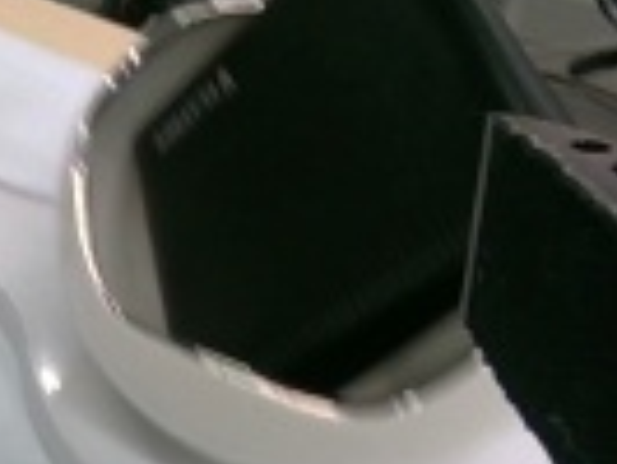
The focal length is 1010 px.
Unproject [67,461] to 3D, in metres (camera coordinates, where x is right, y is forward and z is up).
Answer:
(-0.064, 0.261, -0.061)

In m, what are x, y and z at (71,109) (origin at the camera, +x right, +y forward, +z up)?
(-0.098, 0.408, 0.051)

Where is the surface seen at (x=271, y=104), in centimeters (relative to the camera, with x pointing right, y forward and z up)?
(-1.0, 25.8, 3.2)

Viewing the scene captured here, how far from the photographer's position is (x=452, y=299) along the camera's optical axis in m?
0.22

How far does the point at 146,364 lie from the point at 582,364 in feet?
0.47

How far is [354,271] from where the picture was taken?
0.22 metres

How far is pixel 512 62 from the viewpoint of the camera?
217 mm

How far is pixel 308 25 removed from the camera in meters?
0.26

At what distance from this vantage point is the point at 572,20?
86.21 inches

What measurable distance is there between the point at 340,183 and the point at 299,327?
0.03m

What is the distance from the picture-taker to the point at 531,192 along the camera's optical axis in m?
0.10

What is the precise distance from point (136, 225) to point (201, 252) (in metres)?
0.02

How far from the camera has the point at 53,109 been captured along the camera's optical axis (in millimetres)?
406

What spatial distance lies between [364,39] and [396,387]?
81 millimetres

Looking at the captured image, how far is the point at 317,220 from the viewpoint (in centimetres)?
23.6

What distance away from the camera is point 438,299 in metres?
0.22
